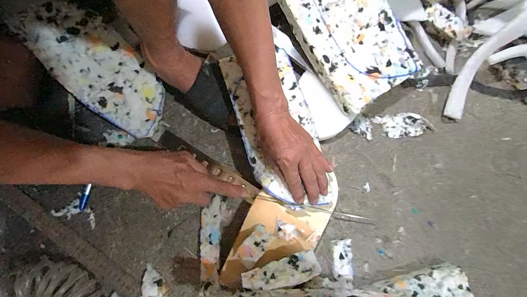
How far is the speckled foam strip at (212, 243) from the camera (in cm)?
40.6
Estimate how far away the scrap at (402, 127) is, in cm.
46.6
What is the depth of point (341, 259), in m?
0.395
